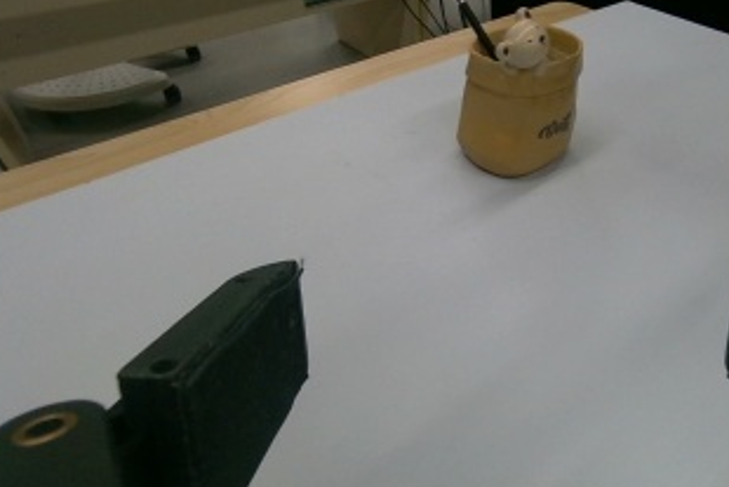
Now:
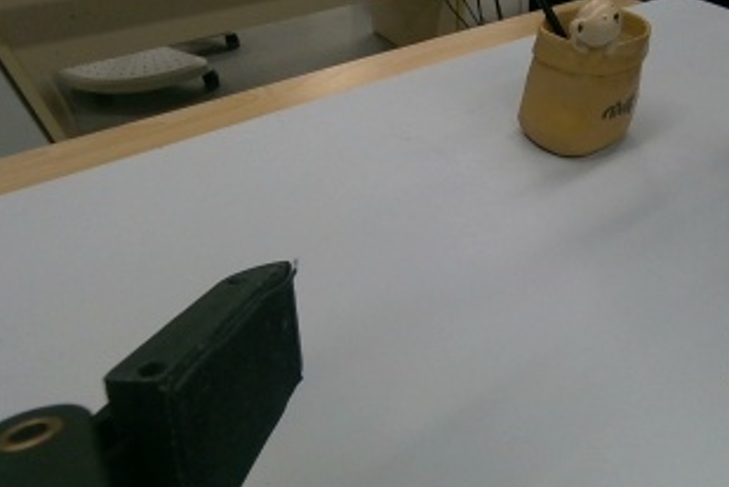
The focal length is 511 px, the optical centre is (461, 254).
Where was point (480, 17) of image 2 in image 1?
[445, 24]
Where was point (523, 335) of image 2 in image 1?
[453, 370]
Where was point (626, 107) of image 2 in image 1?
[563, 125]
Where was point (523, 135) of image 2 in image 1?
[463, 156]
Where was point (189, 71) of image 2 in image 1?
[149, 86]
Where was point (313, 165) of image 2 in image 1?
[248, 196]
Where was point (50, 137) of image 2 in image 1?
[0, 160]
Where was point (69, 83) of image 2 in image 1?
[22, 102]
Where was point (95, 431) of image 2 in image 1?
on the gripper
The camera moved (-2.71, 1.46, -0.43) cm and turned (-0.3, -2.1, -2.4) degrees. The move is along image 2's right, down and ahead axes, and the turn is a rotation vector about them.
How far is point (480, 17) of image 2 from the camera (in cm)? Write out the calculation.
Same point in image 1: (445, 24)
Lens distortion: small
Corrected for the turn = (445, 24) rotated by (0.3, 2.1, 2.4) degrees = (473, 21)
Parallax in x = 473 - 480 = -7 px, too small to triangulate
Estimated depth ≈ 173.8 cm
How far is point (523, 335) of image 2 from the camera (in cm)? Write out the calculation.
Same point in image 1: (453, 370)
Lens distortion: small
Corrected for the turn = (453, 370) rotated by (0.3, 2.1, 2.4) degrees = (467, 367)
Parallax in x = 467 - 523 = -56 px
Pixels from centre = 467 - 461 = 6 px
Depth = (focal length × move right - pixels from centre × move ahead) / parallax = (511 × (-2.71) - 6 × (-0.43)) / (-56) = (-1384.81 - (-2.58)) / (-56) = -1382.23 / (-56) = 24.7 cm
